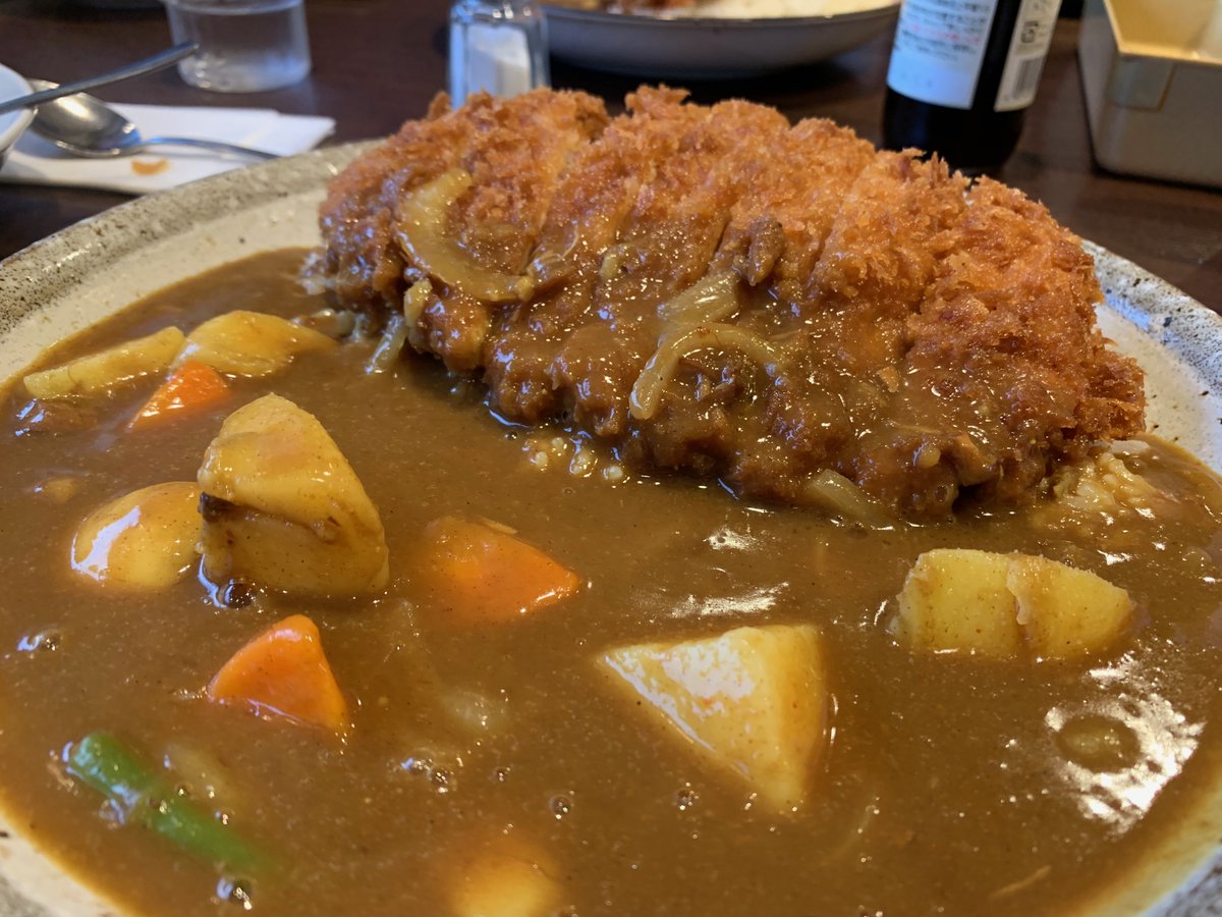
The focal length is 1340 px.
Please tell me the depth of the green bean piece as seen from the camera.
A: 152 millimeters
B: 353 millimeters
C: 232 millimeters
C
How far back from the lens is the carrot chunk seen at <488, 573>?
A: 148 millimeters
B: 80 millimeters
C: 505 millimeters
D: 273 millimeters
D
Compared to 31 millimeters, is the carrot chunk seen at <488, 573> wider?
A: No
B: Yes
A
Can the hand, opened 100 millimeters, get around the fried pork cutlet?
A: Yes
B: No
A
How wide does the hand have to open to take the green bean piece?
8 millimeters.
